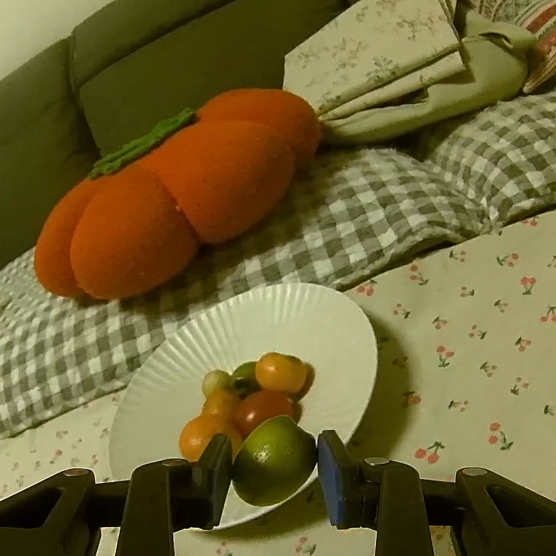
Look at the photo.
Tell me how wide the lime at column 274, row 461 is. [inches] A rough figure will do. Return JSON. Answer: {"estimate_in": 1}
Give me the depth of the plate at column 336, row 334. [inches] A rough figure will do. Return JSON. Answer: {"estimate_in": 12}
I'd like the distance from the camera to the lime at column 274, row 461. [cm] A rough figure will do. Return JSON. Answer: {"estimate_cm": 13}
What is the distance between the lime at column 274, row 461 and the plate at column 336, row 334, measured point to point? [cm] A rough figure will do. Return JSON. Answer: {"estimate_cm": 20}
